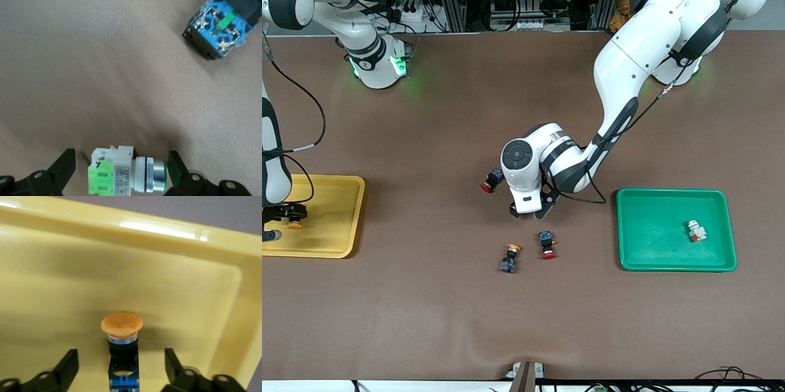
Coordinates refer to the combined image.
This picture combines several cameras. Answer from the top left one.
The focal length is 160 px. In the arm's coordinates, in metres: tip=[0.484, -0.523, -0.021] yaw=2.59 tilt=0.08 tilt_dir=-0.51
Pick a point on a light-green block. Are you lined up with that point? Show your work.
Light-green block: at (101, 179)
Where the gripper would land: (122, 159)
Error right in the picture ~ -0.009 m
Error up in the picture ~ 0.005 m (measured in the arm's xy plane; from this camera angle, the point appears below the landing spot)
Picture right, in the arm's axes = (cos(yaw), sin(yaw)) = (cos(2.59), sin(2.59)) = (-0.852, 0.524)
Picture up, in the arm's axes = (-sin(yaw), cos(yaw)) = (-0.524, -0.852)
Move = error right * picture right + error up * picture up = -0.009 * (-0.852, 0.524) + 0.005 * (-0.524, -0.852) = (0.005, -0.009) m
New position = tip + move = (0.484, -0.523) + (0.005, -0.009) = (0.489, -0.532) m
Length of the move = sqrt(0.005**2 + (-0.009)**2) = 0.010 m
Lined up (within 0.02 m)? 0.010 < 0.02, so yes
